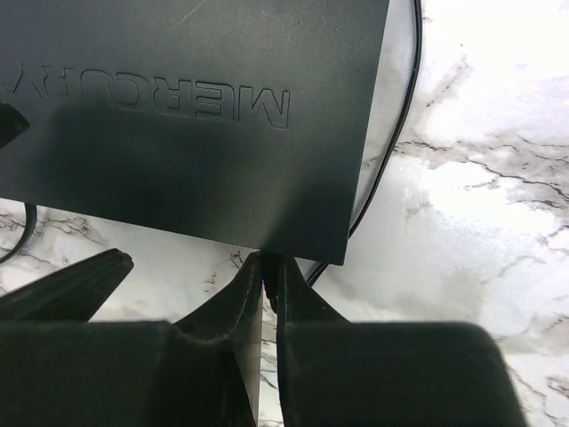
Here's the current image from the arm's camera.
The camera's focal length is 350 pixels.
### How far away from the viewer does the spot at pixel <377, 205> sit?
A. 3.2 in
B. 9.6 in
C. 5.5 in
C

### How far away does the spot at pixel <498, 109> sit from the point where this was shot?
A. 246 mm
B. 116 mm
B

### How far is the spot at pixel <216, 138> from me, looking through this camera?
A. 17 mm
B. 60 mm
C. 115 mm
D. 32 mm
C

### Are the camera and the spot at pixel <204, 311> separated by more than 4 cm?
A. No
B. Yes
B

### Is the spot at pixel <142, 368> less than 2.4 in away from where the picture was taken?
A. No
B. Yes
B

